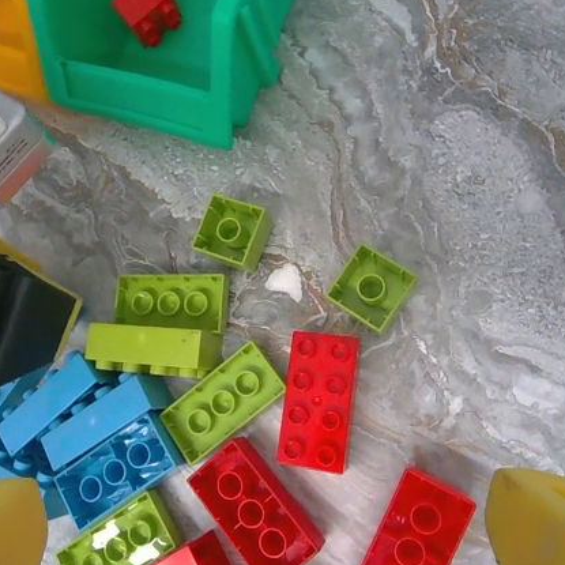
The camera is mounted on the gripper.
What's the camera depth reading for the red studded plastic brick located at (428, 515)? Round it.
9 in

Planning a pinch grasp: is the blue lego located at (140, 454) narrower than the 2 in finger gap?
yep

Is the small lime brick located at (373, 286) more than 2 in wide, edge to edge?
nope

